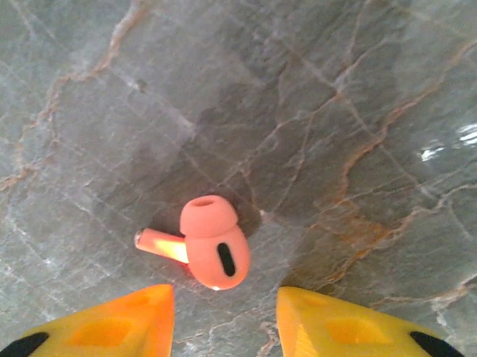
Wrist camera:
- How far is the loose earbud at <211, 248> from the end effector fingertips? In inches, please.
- Straight-line range from the fingertips to the loose earbud at <211, 248>: 1.0 in.
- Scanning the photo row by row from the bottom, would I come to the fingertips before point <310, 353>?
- No.
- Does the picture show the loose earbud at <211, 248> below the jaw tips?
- No.
